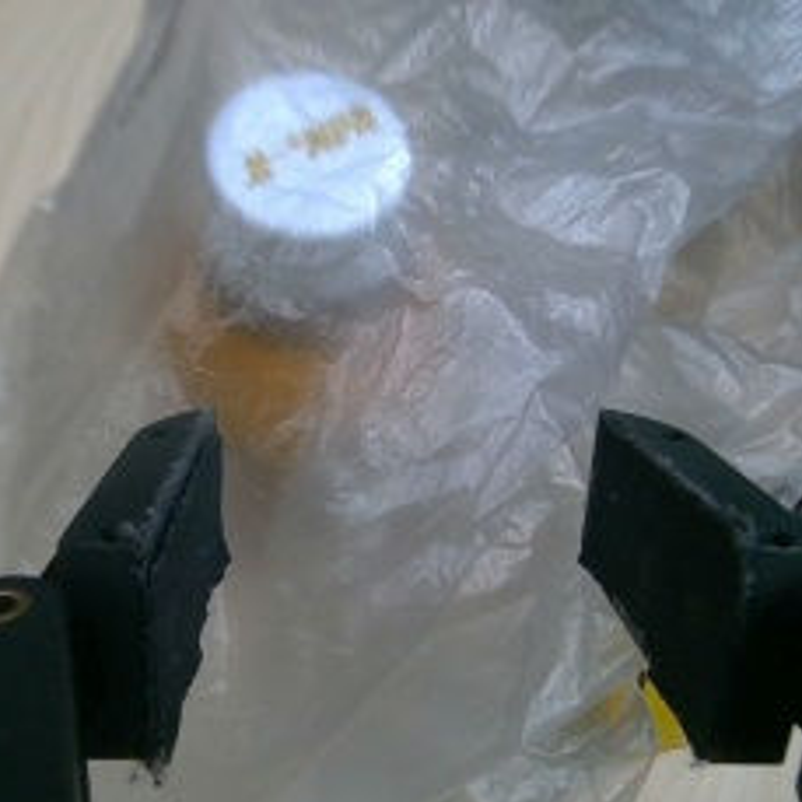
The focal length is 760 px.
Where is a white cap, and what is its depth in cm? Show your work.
Location: (306, 141)
Opposite edges: (309, 75), (309, 316)
Span in pixels = 316 - 75 = 241 px
Actual span: about 3.5 cm
Distance from the camera = focal length * actual span / span in pixels = 760 * 3.5 / 241 = 11.0 cm
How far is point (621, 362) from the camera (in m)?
0.249
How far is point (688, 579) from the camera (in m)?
0.078
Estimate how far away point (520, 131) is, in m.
0.291
